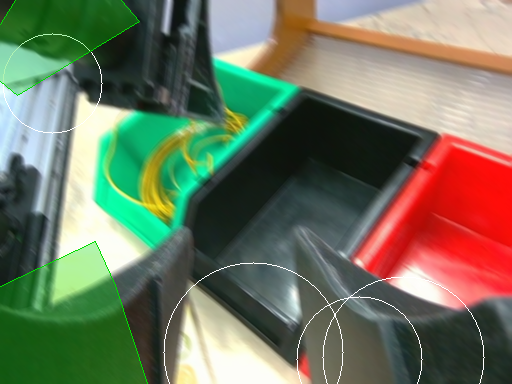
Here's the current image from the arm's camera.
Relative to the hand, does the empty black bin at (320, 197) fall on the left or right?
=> I'd say right.
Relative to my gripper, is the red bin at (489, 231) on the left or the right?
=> Looks like right.
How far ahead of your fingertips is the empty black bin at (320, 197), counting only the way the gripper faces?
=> It's 12.7 cm.
